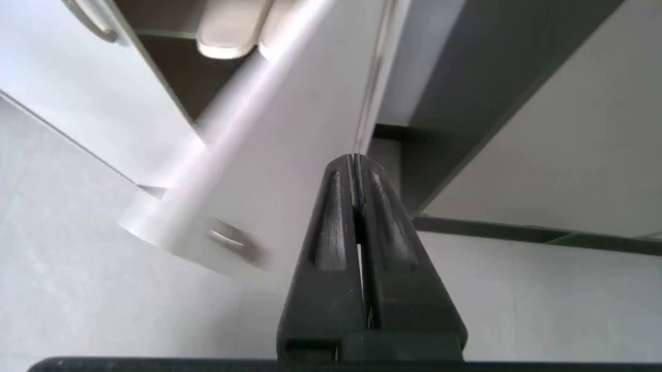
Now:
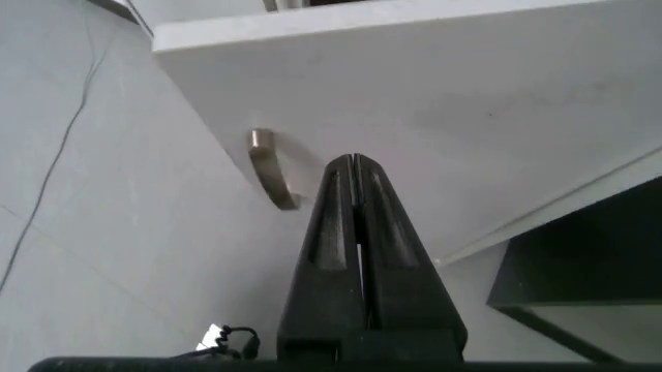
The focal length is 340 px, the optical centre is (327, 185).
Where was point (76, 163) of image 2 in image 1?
out of view
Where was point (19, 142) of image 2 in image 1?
out of view
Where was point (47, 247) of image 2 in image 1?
out of view
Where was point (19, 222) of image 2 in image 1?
out of view
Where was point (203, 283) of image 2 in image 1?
[138, 322]
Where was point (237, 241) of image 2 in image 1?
[158, 269]
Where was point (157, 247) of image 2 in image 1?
[76, 308]
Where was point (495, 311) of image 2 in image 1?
hidden
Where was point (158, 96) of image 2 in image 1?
[22, 161]
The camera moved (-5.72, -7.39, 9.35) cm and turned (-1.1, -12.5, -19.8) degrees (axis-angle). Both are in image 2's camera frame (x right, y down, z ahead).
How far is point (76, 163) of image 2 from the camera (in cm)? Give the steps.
Match in image 1: out of view, so can't triangulate
Depth ≈ 105.5 cm
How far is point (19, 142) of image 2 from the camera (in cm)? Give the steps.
Match in image 1: out of view, so can't triangulate
Depth ≈ 110.2 cm
